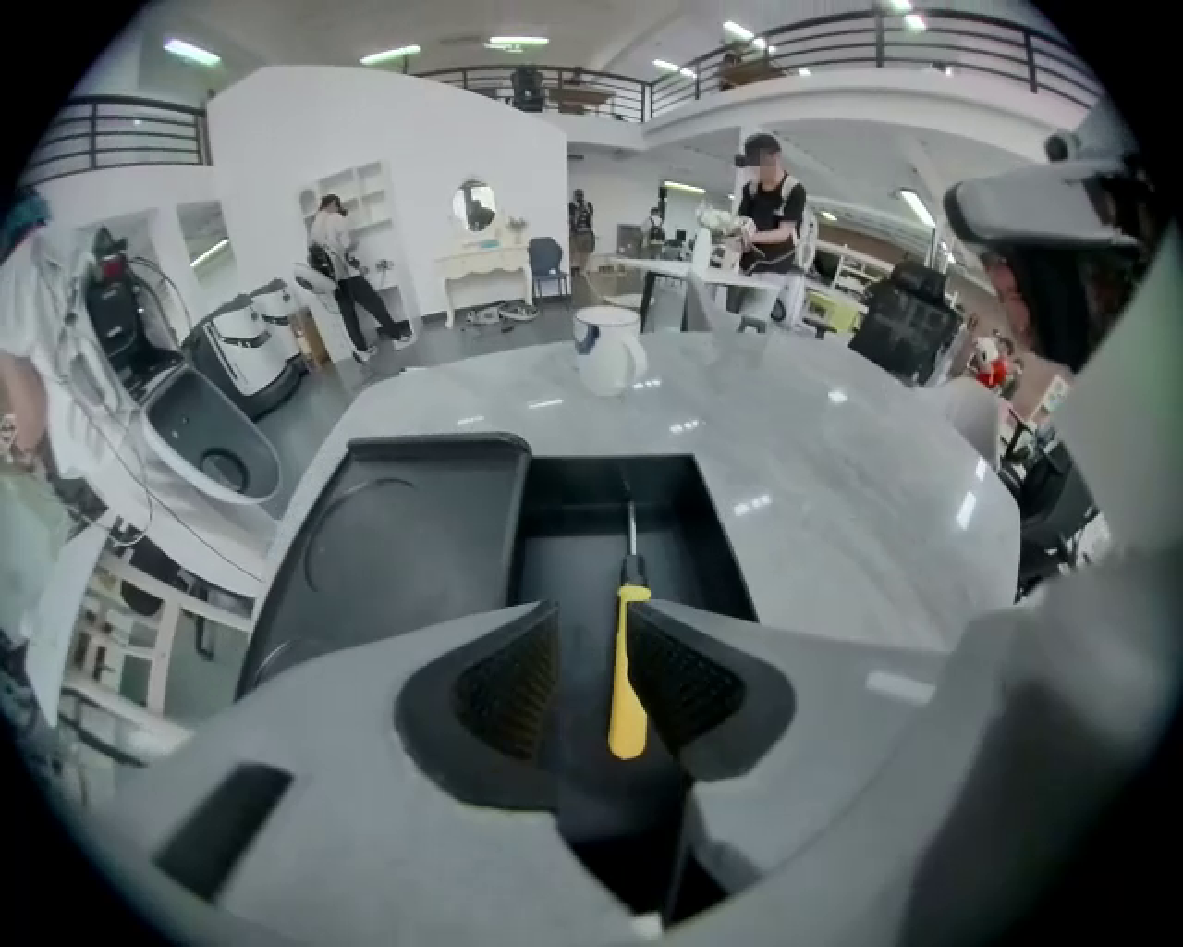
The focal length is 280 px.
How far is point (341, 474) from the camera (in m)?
0.16
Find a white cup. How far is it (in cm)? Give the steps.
Pixel: (610, 356)
Endpoints: (577, 353), (640, 346)
Size in the image = sqrt((640 - 577)**2 + (353 - 346)**2) = 63 px
Physical size ~ 7.0 cm
Depth = focal length * physical size / size in the image = 280 * 7.0 / 63 = 31.1 cm
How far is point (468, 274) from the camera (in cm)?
264.1
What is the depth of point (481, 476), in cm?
16.2
